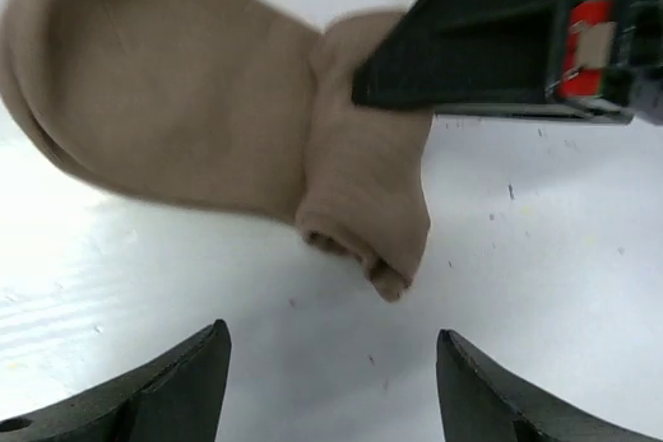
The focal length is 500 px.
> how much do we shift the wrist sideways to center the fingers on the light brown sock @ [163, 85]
Centering the tool tip on the light brown sock @ [163, 85] calls for a sideways translation of 6.2 cm to the left.
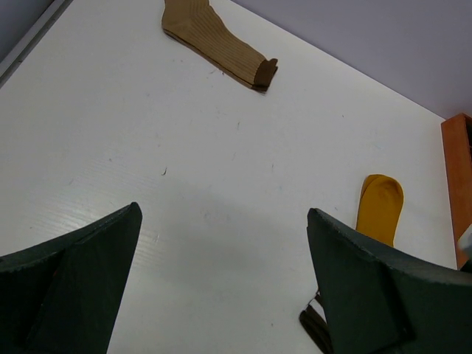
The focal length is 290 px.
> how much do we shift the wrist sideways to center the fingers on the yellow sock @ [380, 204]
Centering the tool tip on the yellow sock @ [380, 204] calls for a sideways translation of 25.7 cm to the right.
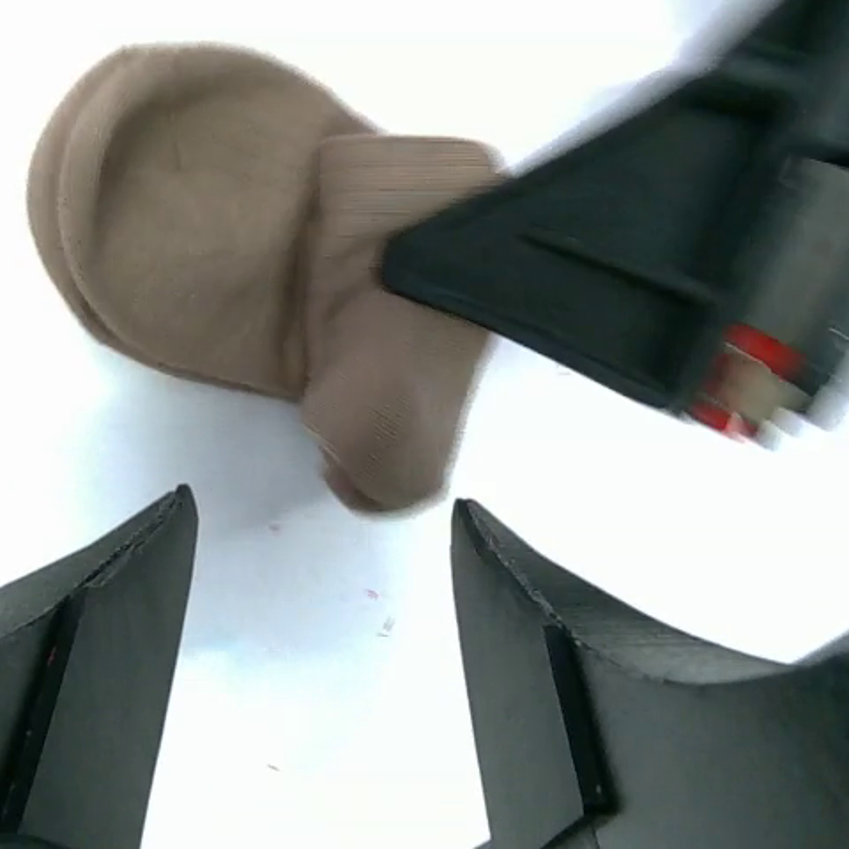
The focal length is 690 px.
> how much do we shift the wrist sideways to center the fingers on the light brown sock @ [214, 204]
Centering the tool tip on the light brown sock @ [214, 204] calls for a sideways translation of 2.8 cm to the left.
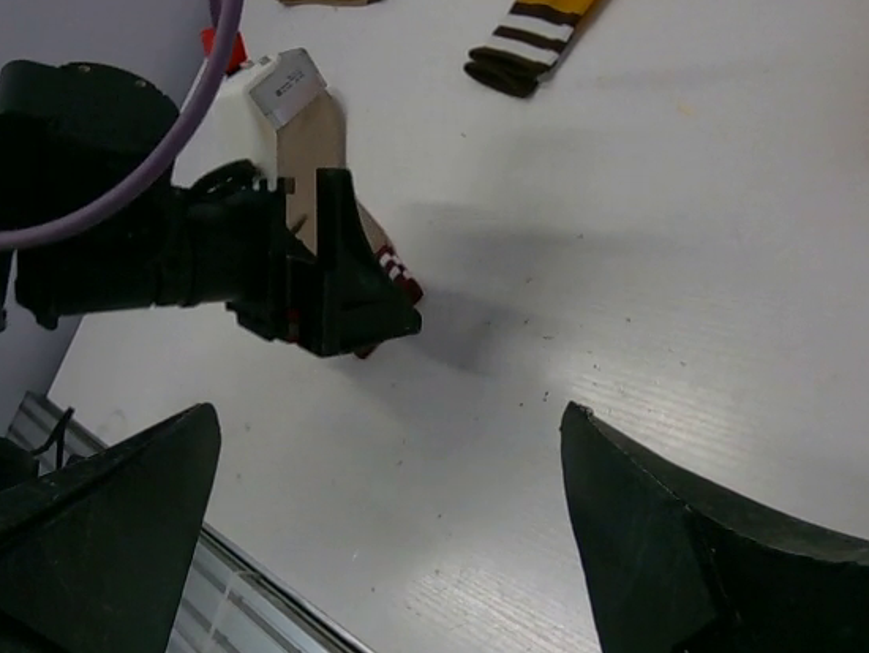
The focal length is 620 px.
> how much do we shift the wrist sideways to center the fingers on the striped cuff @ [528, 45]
Centering the tool tip on the striped cuff @ [528, 45] calls for a sideways translation of 9.0 cm to the right.
